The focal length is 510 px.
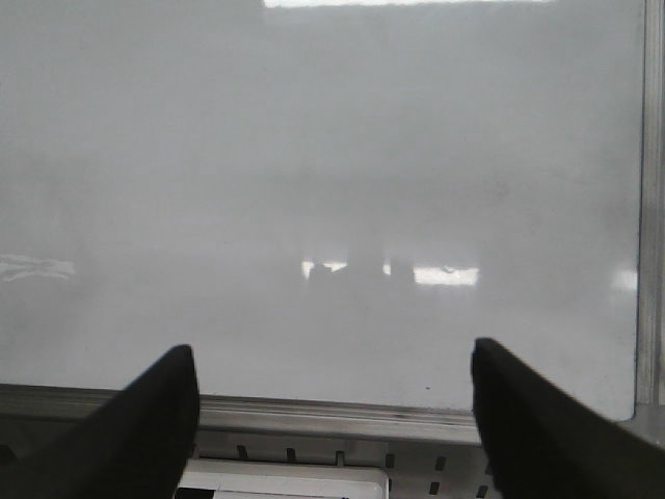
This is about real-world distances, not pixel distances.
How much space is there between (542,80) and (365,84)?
10.0 centimetres

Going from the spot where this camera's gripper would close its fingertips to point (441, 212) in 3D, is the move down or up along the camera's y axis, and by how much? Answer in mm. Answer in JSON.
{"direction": "up", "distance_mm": 47}

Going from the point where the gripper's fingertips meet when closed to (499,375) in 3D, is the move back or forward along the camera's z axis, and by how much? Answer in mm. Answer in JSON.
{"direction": "back", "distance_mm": 17}

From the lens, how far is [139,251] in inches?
11.99

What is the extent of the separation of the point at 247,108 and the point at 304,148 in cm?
4.1

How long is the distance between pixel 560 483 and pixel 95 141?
30.4 cm

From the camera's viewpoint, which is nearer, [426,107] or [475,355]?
[475,355]

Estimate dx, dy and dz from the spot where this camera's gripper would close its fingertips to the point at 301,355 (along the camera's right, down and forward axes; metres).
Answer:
(-0.021, 0.036, 0.182)

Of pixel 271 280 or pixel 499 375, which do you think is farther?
pixel 271 280

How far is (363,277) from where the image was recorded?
29.6cm

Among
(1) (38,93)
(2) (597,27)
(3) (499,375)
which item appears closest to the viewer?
(3) (499,375)

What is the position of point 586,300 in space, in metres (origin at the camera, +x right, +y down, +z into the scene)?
(0.140, 0.035, 0.287)

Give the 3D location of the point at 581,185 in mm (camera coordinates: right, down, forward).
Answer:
(137, -30, 287)

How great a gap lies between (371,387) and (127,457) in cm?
22.7

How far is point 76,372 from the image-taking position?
308 millimetres

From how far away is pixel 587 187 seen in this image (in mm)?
287

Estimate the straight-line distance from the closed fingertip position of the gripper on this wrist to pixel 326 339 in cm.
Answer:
18.3

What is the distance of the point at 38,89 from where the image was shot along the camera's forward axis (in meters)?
0.307

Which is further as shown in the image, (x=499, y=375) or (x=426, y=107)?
(x=426, y=107)

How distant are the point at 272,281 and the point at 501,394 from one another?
21.2 centimetres

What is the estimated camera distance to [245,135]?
0.984ft

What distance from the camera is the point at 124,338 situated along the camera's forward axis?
1.003 ft

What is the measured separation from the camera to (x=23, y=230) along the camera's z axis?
0.309 m

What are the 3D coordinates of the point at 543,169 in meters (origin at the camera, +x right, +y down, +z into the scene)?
(0.117, -0.039, 0.288)

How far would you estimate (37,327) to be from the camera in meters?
0.309

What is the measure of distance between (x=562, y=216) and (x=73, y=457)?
274 millimetres

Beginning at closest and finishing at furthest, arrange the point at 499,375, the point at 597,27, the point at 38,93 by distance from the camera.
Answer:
the point at 499,375 < the point at 597,27 < the point at 38,93
